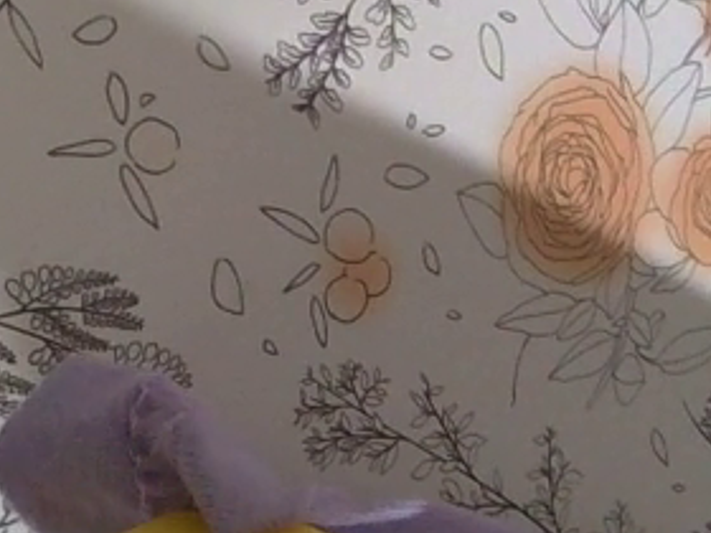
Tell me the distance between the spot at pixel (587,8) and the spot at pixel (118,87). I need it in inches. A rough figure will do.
4
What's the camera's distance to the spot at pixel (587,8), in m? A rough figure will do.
0.18
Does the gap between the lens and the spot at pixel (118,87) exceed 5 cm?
yes
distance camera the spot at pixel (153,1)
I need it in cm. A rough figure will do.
13
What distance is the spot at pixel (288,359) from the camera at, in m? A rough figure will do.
0.15
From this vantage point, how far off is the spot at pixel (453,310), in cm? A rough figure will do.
17
